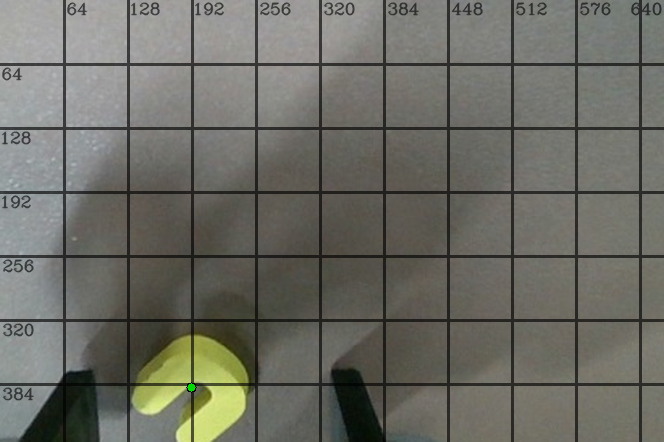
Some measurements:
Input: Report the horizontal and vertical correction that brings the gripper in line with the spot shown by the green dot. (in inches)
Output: Shift it 0.2 inches to the left and 0.2 inches up.
